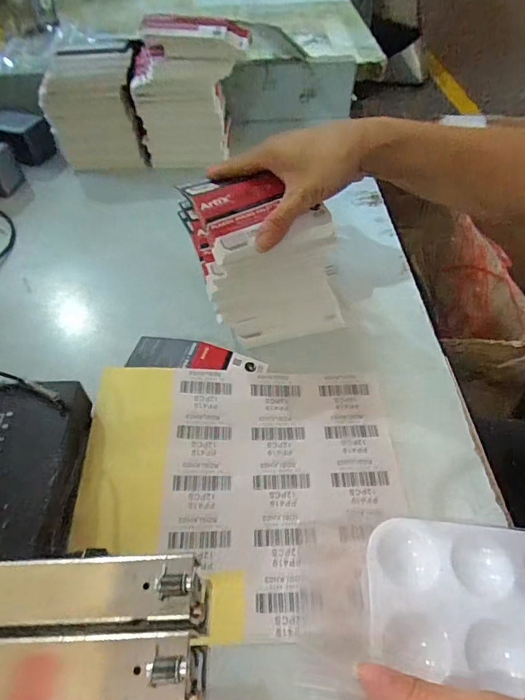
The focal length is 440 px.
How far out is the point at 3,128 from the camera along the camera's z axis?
1.996 ft

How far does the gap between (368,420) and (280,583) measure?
0.144 metres

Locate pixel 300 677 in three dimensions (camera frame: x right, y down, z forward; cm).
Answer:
(2.3, 19.4, 26.3)

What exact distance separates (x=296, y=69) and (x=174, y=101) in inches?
8.70

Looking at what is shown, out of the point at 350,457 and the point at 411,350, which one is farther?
the point at 411,350

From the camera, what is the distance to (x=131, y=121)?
57.7cm

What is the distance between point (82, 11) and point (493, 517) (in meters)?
1.203

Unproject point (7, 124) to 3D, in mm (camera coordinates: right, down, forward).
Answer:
(-361, -319, 613)

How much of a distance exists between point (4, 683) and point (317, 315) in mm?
329

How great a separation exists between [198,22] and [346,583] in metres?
0.625

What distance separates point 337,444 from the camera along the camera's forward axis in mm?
357

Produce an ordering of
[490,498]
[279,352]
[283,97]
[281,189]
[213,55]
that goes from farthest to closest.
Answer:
[283,97] → [213,55] → [279,352] → [281,189] → [490,498]

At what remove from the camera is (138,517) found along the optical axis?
1.033ft

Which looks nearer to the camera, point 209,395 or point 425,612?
point 425,612

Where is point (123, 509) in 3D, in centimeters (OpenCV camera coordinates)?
(-10.0, 11.5, 31.6)

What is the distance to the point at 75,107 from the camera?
1.819 feet

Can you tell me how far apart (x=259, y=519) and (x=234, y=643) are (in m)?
0.076

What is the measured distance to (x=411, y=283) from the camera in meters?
0.467

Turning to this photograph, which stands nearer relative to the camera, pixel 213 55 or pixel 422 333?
pixel 422 333

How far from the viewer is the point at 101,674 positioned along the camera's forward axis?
17.3cm

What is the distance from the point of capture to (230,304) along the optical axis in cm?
38.4

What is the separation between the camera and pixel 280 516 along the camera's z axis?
0.321 metres

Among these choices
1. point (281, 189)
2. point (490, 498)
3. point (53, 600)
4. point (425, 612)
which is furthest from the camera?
point (281, 189)
